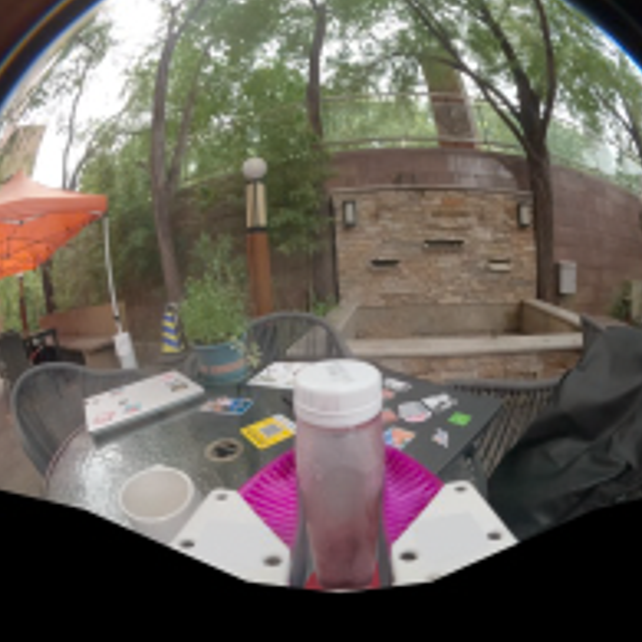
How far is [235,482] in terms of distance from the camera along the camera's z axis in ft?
0.952

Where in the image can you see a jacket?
(597, 442)

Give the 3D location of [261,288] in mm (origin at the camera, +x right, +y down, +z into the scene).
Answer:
(-562, -312, 2673)

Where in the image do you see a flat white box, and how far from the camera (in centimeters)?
(143, 400), 50.3 centimeters

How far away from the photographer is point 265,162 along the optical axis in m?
2.528

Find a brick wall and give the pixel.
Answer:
(432, 245)

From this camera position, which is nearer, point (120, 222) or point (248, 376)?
point (248, 376)

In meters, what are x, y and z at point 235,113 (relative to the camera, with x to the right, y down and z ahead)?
(-1.081, -2.502, 2.663)

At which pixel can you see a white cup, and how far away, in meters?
(156, 495), 0.216 meters

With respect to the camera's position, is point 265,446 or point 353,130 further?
point 353,130

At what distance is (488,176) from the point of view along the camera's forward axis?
2.865 m

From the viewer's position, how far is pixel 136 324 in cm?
348.3

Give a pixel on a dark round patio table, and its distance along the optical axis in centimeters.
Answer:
(169,449), 35.1 centimeters

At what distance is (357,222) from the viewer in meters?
3.302

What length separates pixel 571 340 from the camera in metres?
1.474

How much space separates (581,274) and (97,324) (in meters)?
6.702

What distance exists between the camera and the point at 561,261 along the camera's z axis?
271.2 cm

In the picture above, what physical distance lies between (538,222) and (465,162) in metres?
1.225

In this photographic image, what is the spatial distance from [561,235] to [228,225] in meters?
4.198

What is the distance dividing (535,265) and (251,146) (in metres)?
3.727

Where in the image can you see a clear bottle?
(340,492)

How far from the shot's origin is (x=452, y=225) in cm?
307.6

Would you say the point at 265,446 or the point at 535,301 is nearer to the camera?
the point at 265,446
